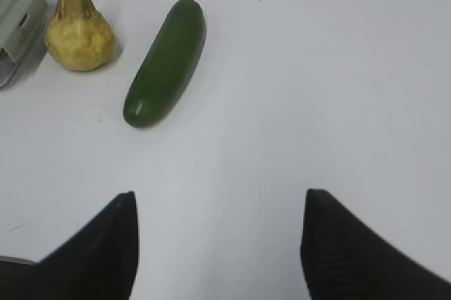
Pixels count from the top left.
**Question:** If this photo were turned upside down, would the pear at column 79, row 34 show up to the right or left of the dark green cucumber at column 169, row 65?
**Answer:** right

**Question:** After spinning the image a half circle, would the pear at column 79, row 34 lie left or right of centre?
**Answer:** right

